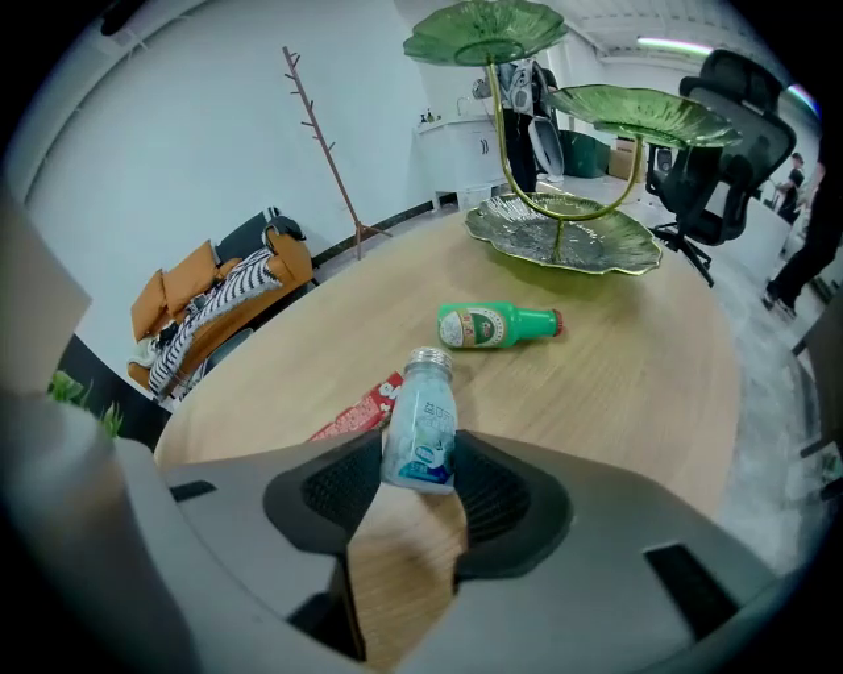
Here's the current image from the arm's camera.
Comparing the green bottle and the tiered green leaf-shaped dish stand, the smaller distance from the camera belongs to the green bottle.
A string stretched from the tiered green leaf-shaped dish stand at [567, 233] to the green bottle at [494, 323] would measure 21.1 cm.
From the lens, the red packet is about 13.8 cm away.
